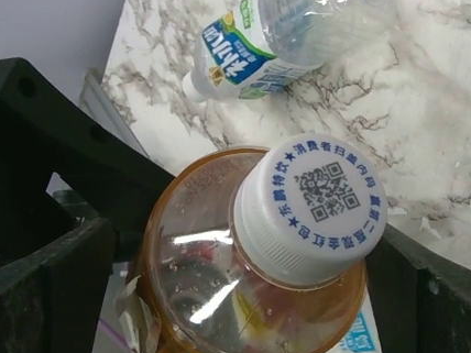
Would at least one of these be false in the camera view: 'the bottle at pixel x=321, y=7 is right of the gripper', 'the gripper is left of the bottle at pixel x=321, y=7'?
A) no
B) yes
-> A
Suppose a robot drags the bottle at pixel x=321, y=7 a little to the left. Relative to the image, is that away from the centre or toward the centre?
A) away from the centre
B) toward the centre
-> B
